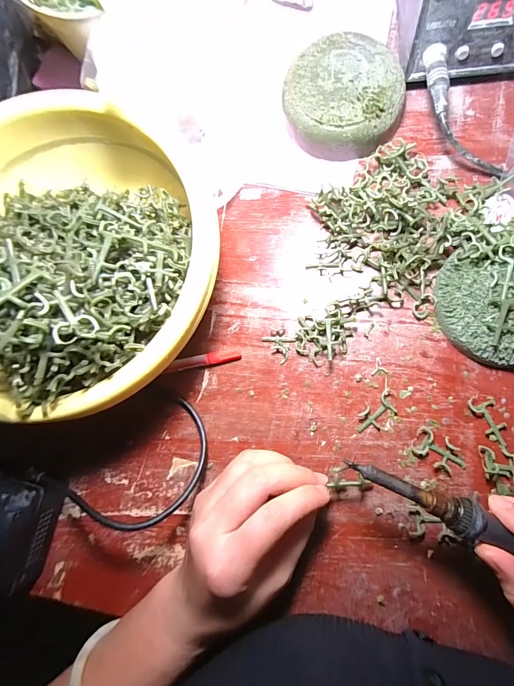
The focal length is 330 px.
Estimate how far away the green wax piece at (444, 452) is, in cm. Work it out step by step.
Opposite edges: (417, 435), (465, 466)
Actual size ≈ 4.5 cm
Size in the image = √((465 − 417)² + (466 − 435)²) = 57 px
Depth = focal length × actual size / size in the image = 330 × 4.5 / 57 = 26.1 cm
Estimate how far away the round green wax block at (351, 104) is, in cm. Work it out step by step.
Opposite edges: (344, 32), (344, 160)
Actual size ≈ 11.4 cm
Size in the image = 160 − 32 = 128 px
Depth = focal length × actual size / size in the image = 330 × 11.4 / 128 = 29.4 cm
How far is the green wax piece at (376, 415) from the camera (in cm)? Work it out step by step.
Opposite edges: (389, 390), (358, 432)
Actual size ≈ 4.2 cm
Size in the image = √((389 − 358)² + (432 − 390)²) = 52 px
Depth = focal length × actual size / size in the image = 330 × 4.2 / 52 = 26.7 cm
